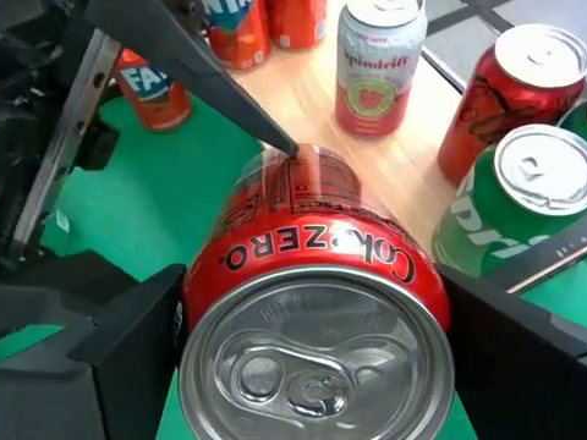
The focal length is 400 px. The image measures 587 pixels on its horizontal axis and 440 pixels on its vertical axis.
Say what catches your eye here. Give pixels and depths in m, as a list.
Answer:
- red Coke Zero can (310, 287): 0.073 m

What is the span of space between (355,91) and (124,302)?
0.945 feet

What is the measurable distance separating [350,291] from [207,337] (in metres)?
0.028

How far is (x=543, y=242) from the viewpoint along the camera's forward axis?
0.182m

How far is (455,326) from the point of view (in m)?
0.092

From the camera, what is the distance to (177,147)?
0.444m

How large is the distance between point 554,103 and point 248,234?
0.801ft

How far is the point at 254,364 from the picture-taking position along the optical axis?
0.077 m

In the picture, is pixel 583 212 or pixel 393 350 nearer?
pixel 393 350

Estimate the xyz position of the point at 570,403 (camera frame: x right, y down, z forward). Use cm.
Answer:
(4.3, 2.9, 6.3)

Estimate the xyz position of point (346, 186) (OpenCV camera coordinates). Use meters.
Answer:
(0.014, -0.009, 0.105)

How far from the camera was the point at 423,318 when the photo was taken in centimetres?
7.5

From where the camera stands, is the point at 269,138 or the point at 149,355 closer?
the point at 149,355

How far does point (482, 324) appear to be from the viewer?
3.26 inches

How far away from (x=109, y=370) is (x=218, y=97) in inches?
3.75

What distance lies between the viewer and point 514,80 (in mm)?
244

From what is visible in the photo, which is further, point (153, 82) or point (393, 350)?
point (153, 82)

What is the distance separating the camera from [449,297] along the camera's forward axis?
0.307 ft
